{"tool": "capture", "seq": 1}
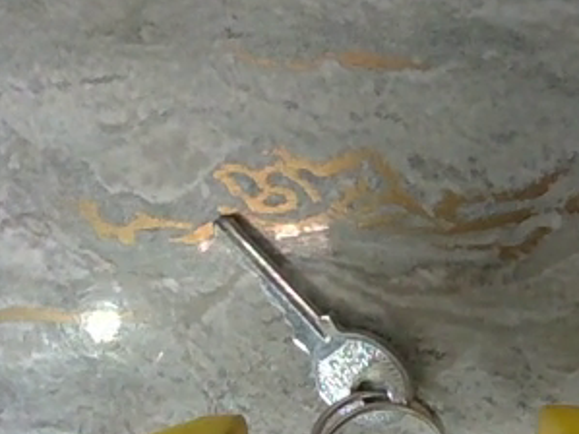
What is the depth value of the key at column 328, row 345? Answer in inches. 4.5 inches
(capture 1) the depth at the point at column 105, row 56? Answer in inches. 4.5 inches
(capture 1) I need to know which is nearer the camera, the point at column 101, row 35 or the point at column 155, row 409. The point at column 101, row 35
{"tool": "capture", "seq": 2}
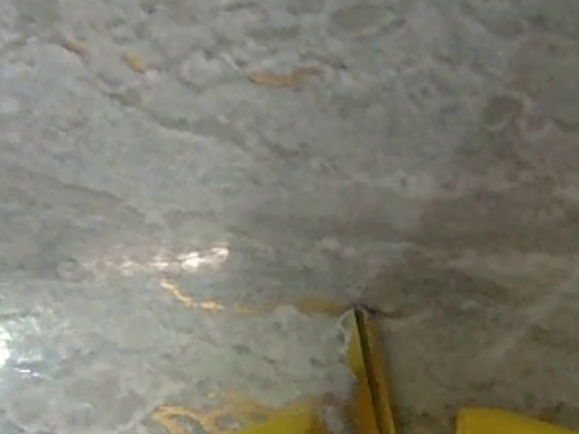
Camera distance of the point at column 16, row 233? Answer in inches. 3.8 inches
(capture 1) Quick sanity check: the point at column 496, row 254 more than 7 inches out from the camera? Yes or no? No
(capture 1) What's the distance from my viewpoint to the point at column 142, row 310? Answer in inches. 5.1 inches
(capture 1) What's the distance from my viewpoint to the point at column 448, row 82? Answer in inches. 3.7 inches
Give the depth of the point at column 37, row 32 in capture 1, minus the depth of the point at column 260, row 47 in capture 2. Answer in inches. 1.5 inches
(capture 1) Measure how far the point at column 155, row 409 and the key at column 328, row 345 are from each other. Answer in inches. 1.5 inches
